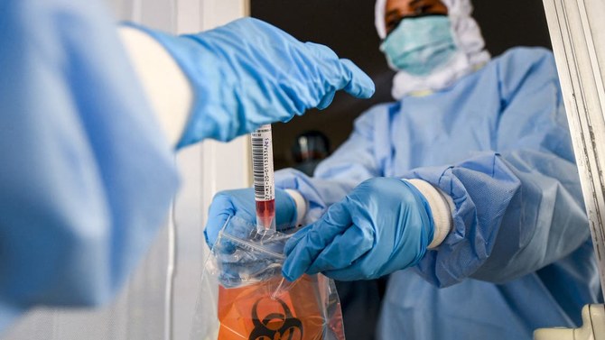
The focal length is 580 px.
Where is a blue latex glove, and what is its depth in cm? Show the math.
Position in the image: (255, 78)
Edge pixels: (189, 78), (367, 78)
Size in pixels = 367 - 189 = 178 px
Real size ≈ 14.1 cm
Depth = focal length * real size / size in pixels = 580 * 14.1 / 178 = 45.9 cm
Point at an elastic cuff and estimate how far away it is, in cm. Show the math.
Position in the image: (436, 209)
Edge pixels: (427, 182), (444, 238)
Size in pixels = sqrt((444 - 427)^2 + (238 - 182)^2) = 59 px
Real size ≈ 6.2 cm
Depth = focal length * real size / size in pixels = 580 * 6.2 / 59 = 60.9 cm
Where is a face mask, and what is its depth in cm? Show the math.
Position in the image: (420, 44)
Edge pixels: (386, 55), (452, 35)
Size in pixels = sqrt((452 - 386)^2 + (55 - 35)^2) = 69 px
Real size ≈ 12.5 cm
Depth = focal length * real size / size in pixels = 580 * 12.5 / 69 = 105.1 cm
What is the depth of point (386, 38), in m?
1.107
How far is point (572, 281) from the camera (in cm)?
78.5
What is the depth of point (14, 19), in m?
0.365
